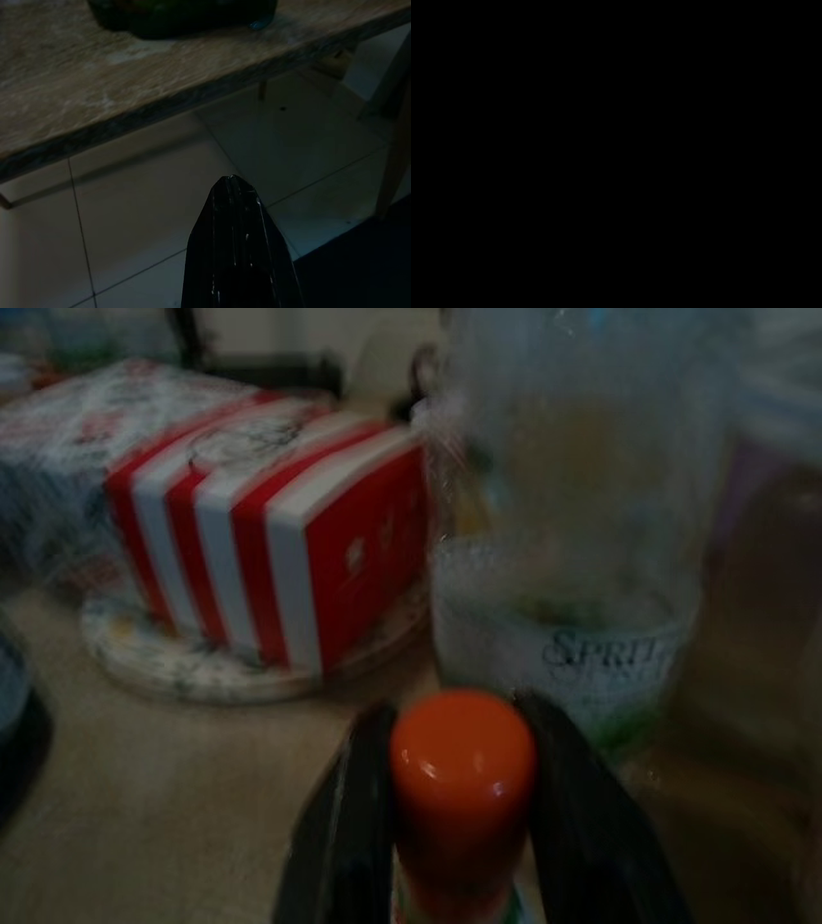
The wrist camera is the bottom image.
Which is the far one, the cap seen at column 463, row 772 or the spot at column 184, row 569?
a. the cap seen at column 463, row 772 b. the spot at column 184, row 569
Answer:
b
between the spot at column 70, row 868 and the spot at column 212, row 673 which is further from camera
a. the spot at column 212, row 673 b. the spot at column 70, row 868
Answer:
a
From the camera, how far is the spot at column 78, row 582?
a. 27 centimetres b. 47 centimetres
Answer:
a
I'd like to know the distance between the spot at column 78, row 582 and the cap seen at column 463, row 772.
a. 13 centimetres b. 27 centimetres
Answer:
b
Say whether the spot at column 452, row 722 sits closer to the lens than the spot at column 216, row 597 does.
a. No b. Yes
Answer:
b
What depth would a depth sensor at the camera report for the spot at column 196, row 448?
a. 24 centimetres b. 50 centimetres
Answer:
a
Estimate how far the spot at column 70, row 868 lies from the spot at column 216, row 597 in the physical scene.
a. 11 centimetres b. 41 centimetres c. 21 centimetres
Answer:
a
